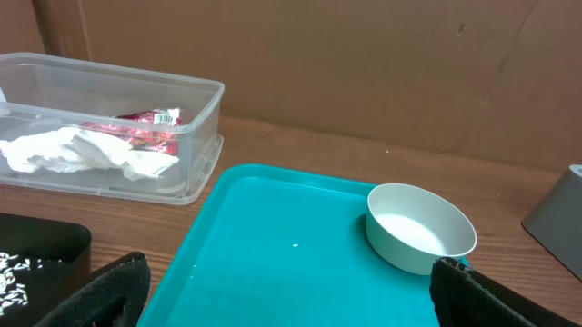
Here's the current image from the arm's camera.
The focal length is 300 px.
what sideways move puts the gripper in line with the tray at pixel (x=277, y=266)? 1.4 centimeters left, more or less.
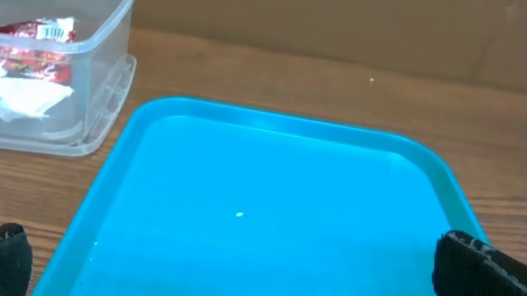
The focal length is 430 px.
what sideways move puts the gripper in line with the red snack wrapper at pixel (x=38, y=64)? 14.9 centimeters left, more or less.
